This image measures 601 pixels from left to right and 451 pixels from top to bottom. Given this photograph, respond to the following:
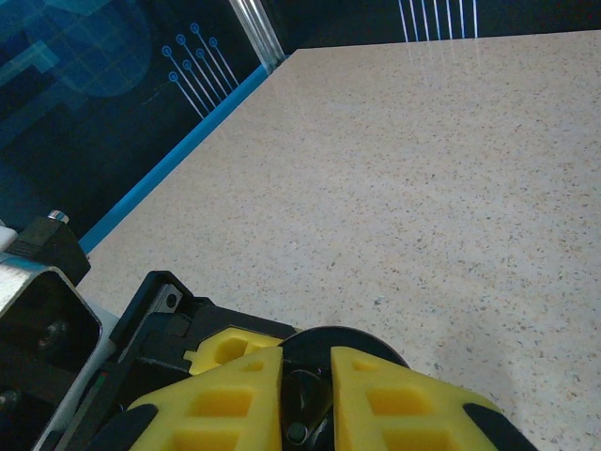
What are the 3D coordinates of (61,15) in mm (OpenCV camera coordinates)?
(-357, -318, 541)

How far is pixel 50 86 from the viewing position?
0.554 m

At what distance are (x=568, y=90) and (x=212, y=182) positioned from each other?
45.9cm

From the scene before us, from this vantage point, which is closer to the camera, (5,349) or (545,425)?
(5,349)

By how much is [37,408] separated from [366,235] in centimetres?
31.3

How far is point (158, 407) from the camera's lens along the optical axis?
0.206 ft

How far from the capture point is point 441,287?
0.306 meters

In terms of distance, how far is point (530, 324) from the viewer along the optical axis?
0.856 ft

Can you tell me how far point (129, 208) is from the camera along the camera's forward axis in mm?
649

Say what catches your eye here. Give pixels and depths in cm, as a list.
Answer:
- earbud (309, 414): 9.7 cm

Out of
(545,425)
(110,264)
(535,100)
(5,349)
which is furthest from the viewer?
(110,264)

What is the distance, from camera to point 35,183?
57.3 cm

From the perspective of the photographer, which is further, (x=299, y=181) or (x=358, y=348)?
(x=299, y=181)

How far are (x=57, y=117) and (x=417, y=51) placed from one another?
57.0 centimetres

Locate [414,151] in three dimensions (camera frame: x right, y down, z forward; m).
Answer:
(0.130, -0.089, 0.423)

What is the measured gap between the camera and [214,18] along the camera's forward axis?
708 mm

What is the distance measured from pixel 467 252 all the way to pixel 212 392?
11.56 inches

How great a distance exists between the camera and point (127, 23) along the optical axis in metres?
0.604
